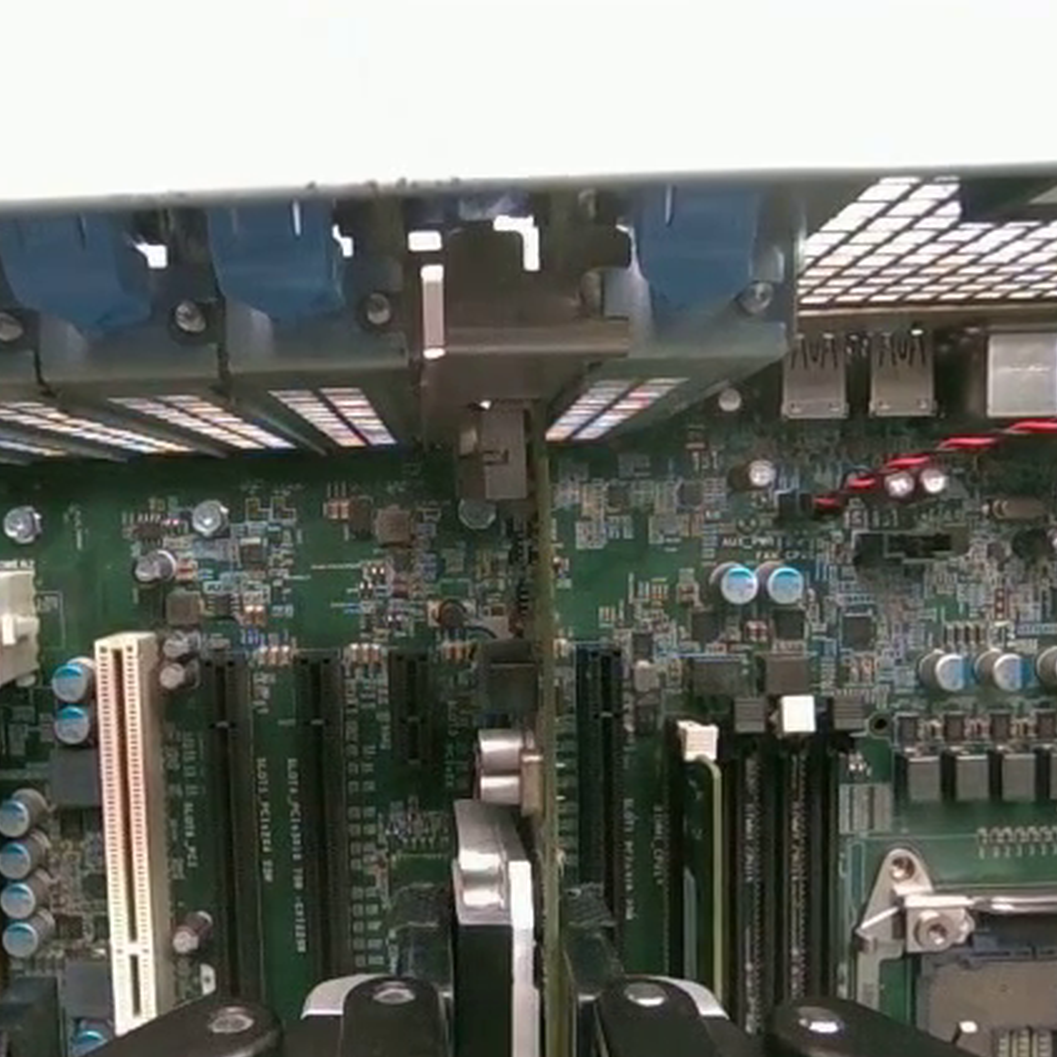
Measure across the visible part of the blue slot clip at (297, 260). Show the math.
True size ≈ 1.2 cm
Opposite edges: (215, 265), (342, 258)
Apparent size = √((342 - 215)² + (265 - 258)²) = 127 px
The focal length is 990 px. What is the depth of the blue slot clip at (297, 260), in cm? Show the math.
Distance = focal length · true size / apparent size = 990 · 1.2 / 127 = 9.4 cm
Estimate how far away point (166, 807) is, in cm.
22.0
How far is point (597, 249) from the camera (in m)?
0.105
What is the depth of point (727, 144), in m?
0.065
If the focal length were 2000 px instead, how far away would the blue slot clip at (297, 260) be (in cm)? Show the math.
Distance = focal length · true size / apparent size = 2000 · 1.2 / 127 = 18.9 cm
